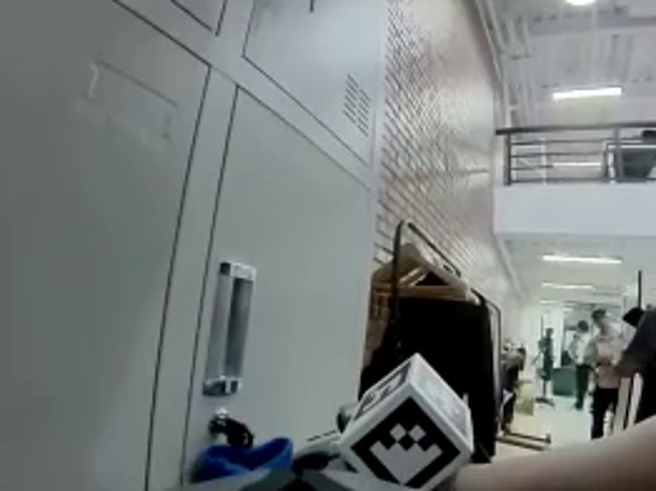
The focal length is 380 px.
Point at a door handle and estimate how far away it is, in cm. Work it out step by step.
Location: (234, 279)
Endpoints: (220, 393), (238, 265)
Size in the image = sqrt((238 - 220)^2 + (393 - 265)^2) = 129 px
True size ≈ 10.5 cm
Depth = focal length * true size / size in the image = 380 * 10.5 / 129 = 30.9 cm
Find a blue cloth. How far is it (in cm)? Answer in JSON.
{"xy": [219, 462], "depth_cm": 26.9}
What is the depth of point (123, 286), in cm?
22.2
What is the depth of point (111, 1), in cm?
19.4
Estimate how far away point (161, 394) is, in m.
0.246
